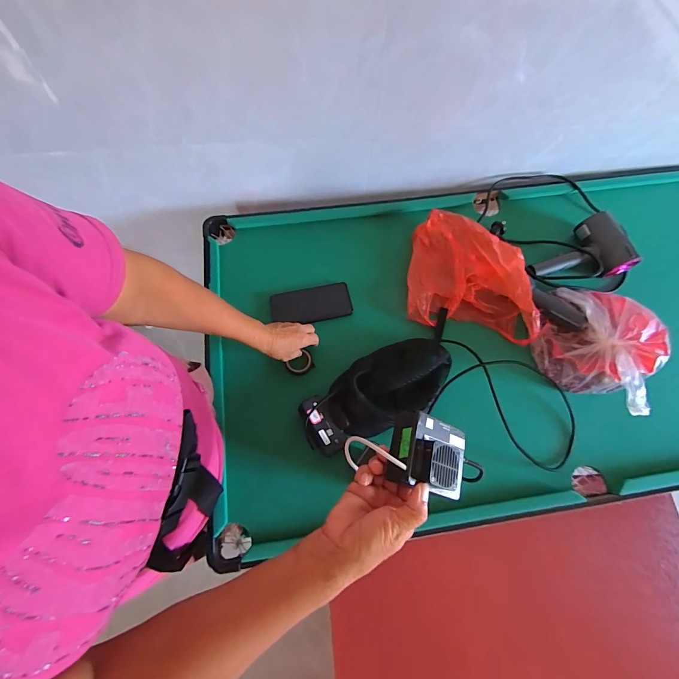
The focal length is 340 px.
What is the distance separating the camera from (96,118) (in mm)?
569

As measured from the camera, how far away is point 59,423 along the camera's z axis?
209mm

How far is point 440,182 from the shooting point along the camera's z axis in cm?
79.2

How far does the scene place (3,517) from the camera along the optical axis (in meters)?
0.180

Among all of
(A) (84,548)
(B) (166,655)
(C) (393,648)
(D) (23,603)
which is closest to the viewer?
(D) (23,603)

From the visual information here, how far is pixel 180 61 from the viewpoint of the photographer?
526mm

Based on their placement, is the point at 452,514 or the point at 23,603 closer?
the point at 23,603

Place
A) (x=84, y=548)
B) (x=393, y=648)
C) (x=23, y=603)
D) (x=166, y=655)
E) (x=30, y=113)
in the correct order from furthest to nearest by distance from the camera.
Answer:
(x=393, y=648) > (x=30, y=113) > (x=166, y=655) > (x=84, y=548) > (x=23, y=603)

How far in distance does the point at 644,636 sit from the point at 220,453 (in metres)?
0.793

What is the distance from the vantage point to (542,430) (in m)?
0.622

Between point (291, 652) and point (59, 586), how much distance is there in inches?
51.68

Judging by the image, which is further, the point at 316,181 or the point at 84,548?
the point at 316,181

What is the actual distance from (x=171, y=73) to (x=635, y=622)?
1.220 m

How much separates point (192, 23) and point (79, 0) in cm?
13.9

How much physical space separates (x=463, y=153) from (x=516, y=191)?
0.192 metres

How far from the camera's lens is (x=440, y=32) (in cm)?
51.4

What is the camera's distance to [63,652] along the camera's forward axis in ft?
0.690

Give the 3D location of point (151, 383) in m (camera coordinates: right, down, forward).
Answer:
(-0.155, 0.036, 0.278)

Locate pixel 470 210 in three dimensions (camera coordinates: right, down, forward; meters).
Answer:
(0.314, -0.309, 0.810)

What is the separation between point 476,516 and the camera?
55.4 cm

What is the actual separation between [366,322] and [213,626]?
0.524 meters

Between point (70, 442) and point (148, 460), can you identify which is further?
point (148, 460)

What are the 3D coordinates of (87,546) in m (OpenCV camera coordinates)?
(-0.166, 0.137, 0.222)
